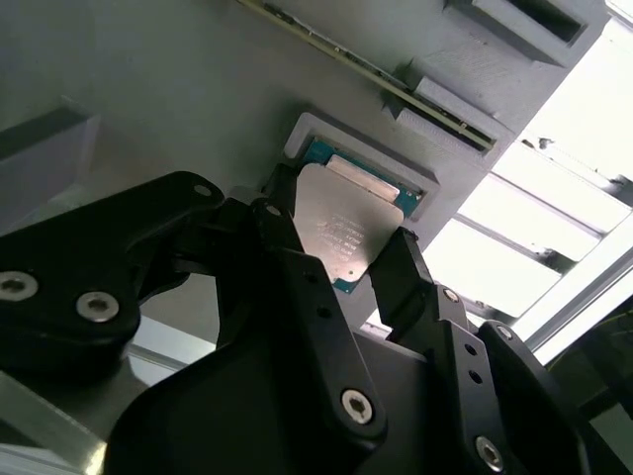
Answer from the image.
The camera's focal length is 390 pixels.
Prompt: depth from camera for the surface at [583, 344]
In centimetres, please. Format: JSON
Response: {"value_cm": 125.3}

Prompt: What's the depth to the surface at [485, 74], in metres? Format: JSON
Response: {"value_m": 0.133}

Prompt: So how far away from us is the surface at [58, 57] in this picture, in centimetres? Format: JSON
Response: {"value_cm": 13.8}

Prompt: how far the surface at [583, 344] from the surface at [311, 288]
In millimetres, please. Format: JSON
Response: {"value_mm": 1496}

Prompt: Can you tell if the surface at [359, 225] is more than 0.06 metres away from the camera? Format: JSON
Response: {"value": true}

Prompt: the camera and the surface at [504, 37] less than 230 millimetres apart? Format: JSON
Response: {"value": true}

